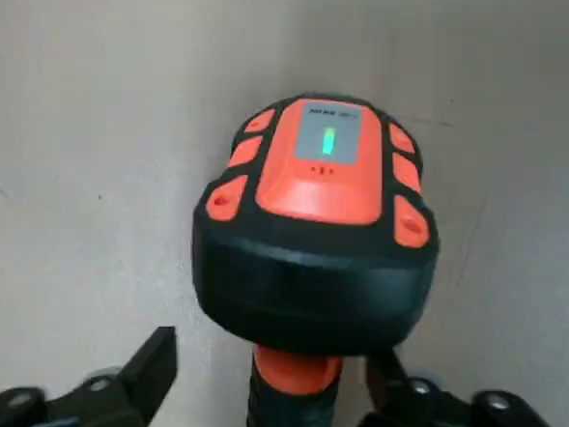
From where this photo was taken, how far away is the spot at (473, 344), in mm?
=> 183 millimetres.
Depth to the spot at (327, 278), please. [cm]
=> 8.6 centimetres.
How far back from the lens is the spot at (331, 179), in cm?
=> 10.3 centimetres.
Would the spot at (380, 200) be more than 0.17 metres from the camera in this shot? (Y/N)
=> N.
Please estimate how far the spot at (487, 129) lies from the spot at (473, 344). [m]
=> 0.104 metres.
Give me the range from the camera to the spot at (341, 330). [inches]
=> 3.5 inches.
